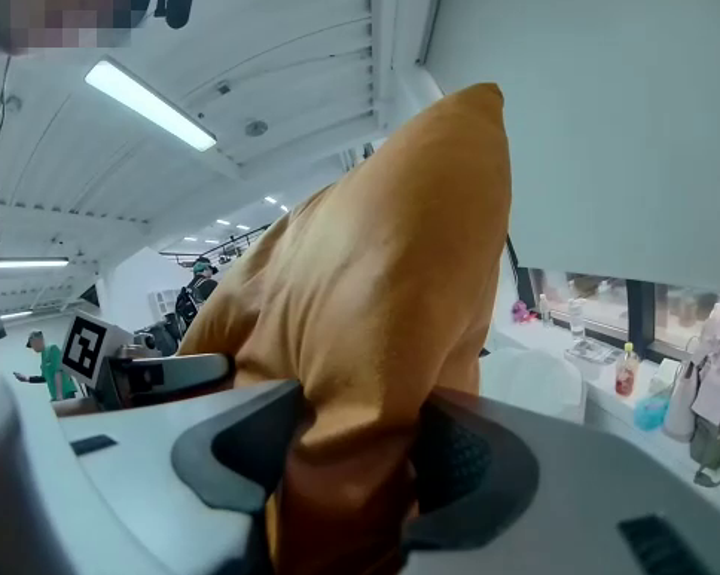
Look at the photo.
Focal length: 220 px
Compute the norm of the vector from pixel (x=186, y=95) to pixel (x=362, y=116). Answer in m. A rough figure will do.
I get 2.02 m.
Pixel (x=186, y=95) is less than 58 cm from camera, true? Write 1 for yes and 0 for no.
0
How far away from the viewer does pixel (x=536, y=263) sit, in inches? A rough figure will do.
Pixel (x=536, y=263) sits about 48 in away.
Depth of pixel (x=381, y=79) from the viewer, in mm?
The depth is 1610 mm.
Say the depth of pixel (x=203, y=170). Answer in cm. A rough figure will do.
Roughly 223 cm.
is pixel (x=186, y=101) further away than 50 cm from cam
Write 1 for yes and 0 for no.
1
